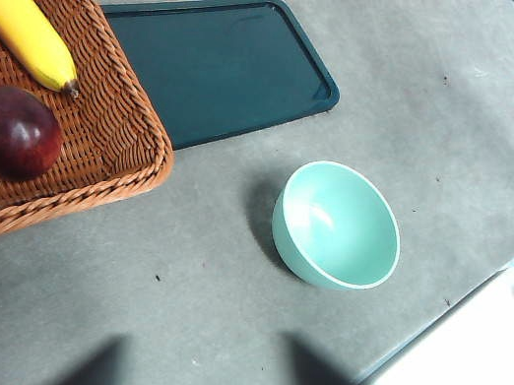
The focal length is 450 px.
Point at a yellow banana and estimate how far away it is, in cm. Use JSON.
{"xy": [32, 40], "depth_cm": 34.1}
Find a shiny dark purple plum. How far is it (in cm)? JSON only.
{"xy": [13, 131], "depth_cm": 29.0}
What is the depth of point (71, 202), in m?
0.290
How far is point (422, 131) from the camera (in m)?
0.582
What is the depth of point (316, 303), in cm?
41.3
